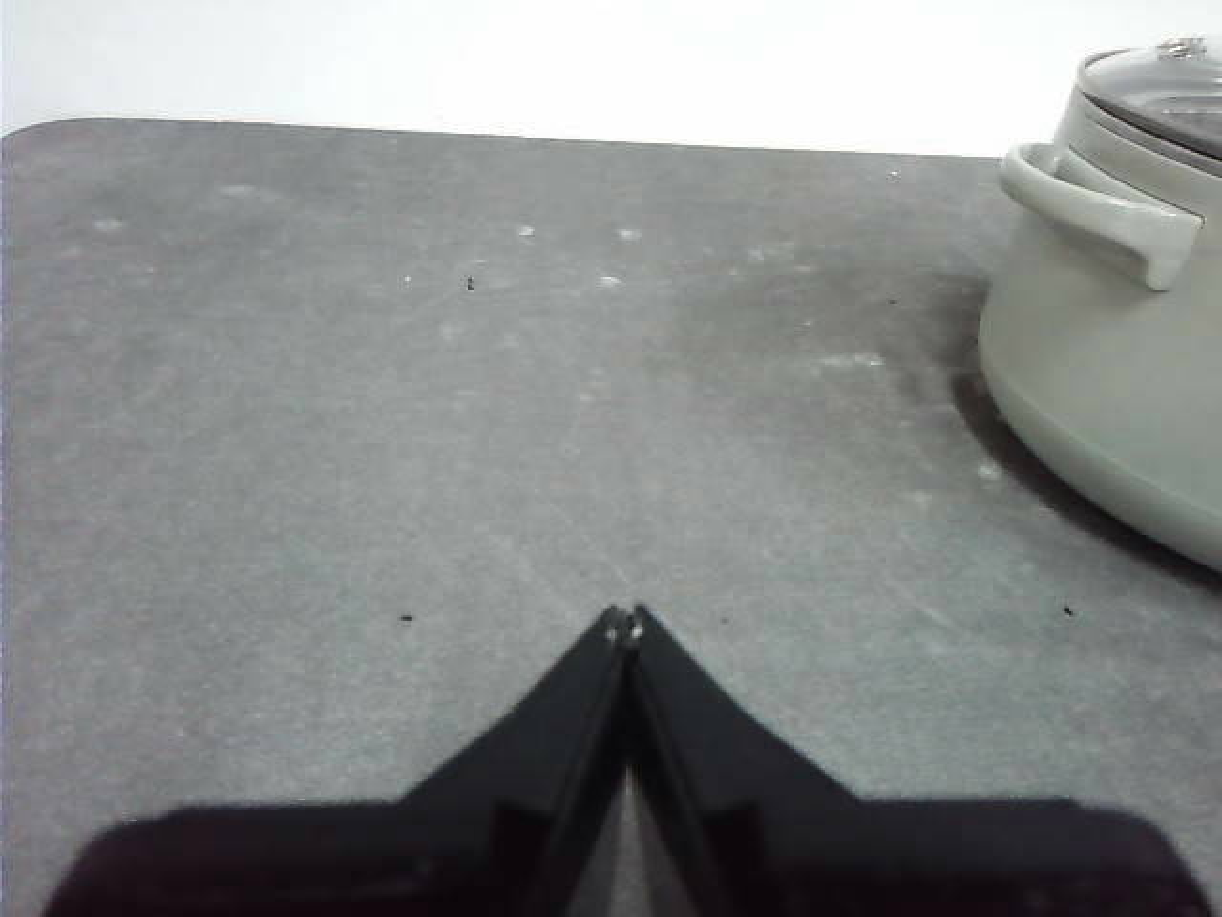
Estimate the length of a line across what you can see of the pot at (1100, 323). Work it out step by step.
True size ≈ 17.8 cm
Opposite edges: (1100, 56), (1100, 505)
Size in pixels = 505 - 56 = 449 px
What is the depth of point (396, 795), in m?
0.23
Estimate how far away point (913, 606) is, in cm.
29.4
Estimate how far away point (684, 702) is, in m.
0.10
